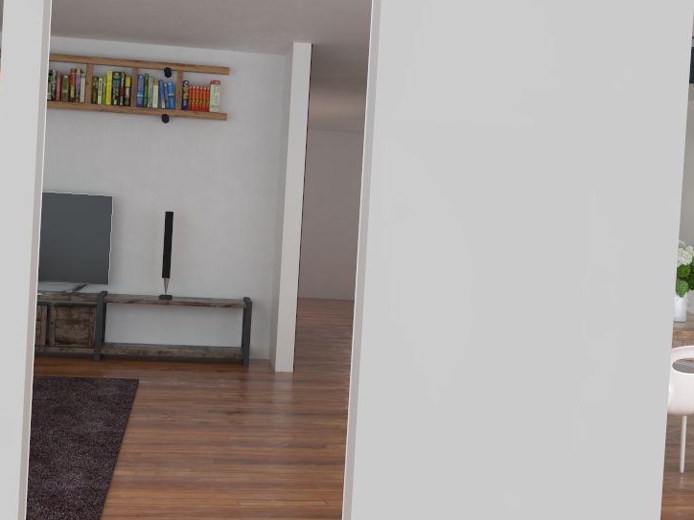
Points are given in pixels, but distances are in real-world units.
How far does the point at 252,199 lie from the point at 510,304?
5.00 m

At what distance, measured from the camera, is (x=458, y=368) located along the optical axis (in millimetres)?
2088

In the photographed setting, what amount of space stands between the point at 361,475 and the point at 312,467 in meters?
2.06

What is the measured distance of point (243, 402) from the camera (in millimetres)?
5339

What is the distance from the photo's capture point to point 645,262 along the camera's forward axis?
216 centimetres

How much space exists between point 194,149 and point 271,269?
3.82ft

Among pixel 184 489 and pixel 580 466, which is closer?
pixel 580 466

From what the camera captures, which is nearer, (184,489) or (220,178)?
(184,489)

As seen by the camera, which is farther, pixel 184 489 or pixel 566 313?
pixel 184 489

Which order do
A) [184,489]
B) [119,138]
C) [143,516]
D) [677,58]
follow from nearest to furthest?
[677,58] < [143,516] < [184,489] < [119,138]

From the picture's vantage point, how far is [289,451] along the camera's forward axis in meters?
4.30

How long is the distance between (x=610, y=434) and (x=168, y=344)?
5.15m

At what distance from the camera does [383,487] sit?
2.07m

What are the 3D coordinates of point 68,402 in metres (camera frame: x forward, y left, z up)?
(4.93, 1.63, -0.84)

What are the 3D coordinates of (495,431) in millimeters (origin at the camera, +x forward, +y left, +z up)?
(2113, -360, -418)

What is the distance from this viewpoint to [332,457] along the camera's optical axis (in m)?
4.25

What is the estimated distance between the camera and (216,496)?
11.6 ft

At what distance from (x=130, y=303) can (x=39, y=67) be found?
187 inches

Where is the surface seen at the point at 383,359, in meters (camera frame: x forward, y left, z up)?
(2.05, -0.09, -0.24)

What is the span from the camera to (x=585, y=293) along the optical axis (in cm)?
214

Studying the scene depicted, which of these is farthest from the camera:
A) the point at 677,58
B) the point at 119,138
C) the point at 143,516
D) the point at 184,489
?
the point at 119,138

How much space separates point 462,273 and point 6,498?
3.88 ft

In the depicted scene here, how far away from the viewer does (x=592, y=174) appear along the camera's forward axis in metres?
2.12
